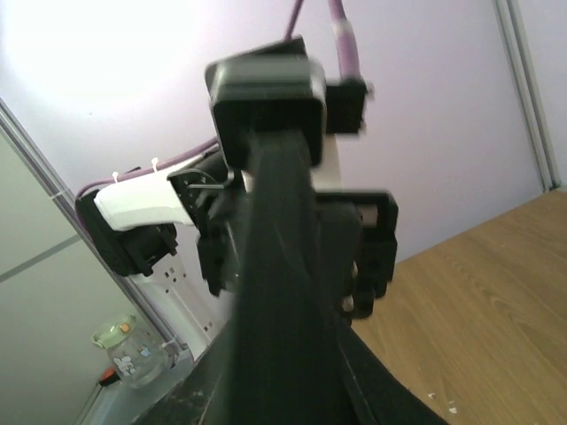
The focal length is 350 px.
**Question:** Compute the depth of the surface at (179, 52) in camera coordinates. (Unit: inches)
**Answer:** 27.8

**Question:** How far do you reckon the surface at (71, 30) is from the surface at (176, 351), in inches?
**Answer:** 30.6

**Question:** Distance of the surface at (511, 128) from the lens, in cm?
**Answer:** 77.9

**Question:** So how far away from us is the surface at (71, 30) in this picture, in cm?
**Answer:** 68.8

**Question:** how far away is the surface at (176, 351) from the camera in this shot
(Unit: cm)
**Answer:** 91.2

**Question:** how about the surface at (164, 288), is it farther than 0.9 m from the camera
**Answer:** No

